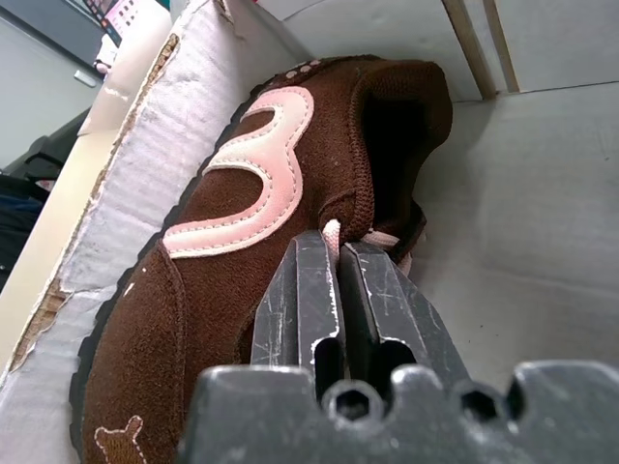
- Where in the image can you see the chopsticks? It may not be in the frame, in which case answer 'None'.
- None
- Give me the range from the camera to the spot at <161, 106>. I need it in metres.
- 0.124 metres
